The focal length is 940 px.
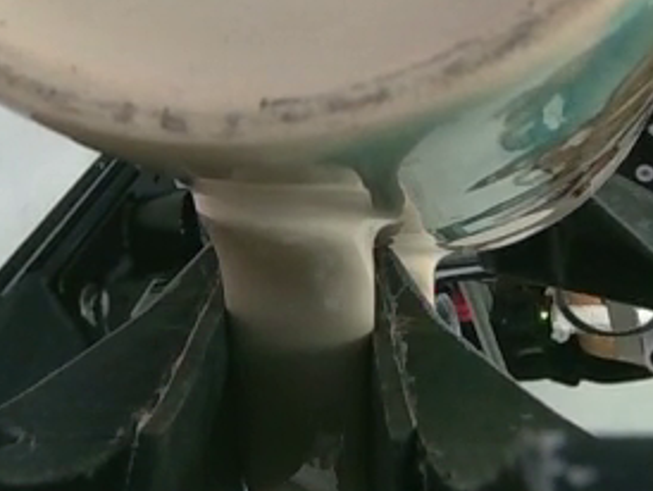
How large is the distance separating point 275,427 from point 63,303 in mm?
588

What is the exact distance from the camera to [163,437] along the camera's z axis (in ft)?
0.250

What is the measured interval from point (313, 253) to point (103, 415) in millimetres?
31

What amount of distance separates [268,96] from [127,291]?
64.1 centimetres

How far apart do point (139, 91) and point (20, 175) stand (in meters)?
0.585

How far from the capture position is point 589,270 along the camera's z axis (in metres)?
0.265

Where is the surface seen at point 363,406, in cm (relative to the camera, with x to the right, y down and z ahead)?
(0.3, 1.4, 8.4)

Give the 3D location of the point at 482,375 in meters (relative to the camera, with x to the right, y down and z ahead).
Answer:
(0.015, 0.012, 0.090)

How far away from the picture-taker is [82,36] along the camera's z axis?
0.251ft

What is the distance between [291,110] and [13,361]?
0.568 meters

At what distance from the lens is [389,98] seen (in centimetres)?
7.3

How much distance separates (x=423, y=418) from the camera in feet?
0.264

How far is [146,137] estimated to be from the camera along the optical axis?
7.6 centimetres

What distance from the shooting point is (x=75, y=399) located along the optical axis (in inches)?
3.30

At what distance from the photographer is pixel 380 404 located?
84 mm

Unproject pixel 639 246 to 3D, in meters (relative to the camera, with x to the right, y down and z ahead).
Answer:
(0.083, 0.000, 0.249)

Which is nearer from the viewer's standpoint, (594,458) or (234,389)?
(594,458)

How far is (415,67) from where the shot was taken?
7.3cm

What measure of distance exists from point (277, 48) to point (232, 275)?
0.037 m
